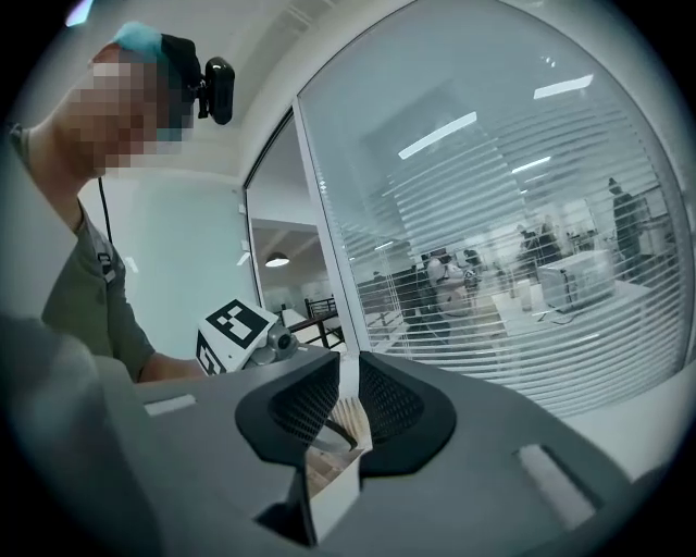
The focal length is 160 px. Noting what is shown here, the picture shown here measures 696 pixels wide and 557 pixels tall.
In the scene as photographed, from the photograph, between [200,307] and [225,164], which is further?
[225,164]

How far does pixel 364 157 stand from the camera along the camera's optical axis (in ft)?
1.488

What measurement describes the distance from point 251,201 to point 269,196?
25.9 cm

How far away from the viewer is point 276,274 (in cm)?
348.7

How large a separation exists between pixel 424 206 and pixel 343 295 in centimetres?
35.6

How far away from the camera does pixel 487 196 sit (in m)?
0.279

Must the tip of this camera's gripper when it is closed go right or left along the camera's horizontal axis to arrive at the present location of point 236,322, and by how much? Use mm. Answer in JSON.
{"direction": "left", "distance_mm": 108}

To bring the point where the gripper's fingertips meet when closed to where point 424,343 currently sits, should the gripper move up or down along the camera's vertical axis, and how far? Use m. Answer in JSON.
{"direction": "down", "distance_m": 0.135}

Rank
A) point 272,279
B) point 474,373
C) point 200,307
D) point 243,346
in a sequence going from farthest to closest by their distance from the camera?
point 272,279 > point 200,307 > point 474,373 > point 243,346

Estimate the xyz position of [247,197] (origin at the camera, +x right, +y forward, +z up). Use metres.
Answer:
(-0.913, 1.272, 0.690)

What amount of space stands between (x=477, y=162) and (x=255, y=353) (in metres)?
0.535

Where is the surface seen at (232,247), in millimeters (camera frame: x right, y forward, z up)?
(-904, 1116, 205)

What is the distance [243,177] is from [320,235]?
1.299 metres

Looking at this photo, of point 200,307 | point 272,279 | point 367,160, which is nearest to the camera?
point 367,160

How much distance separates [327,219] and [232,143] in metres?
1.498

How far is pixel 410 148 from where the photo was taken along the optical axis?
0.368 meters

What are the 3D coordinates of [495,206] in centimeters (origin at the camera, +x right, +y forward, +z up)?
(32.0, 27.2, 14.8)

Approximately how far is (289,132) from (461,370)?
147.3 cm

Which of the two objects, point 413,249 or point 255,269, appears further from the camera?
point 255,269

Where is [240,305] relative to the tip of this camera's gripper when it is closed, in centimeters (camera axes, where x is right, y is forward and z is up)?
(-11.7, 6.2, 1.7)

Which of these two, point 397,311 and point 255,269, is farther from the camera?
point 255,269

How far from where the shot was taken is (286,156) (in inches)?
42.53

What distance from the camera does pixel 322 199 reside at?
567mm

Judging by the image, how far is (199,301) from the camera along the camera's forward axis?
88.4 centimetres

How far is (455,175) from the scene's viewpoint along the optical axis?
0.314 metres

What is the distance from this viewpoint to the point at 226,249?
1.084 meters

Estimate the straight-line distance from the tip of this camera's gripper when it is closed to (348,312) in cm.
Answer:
42.7
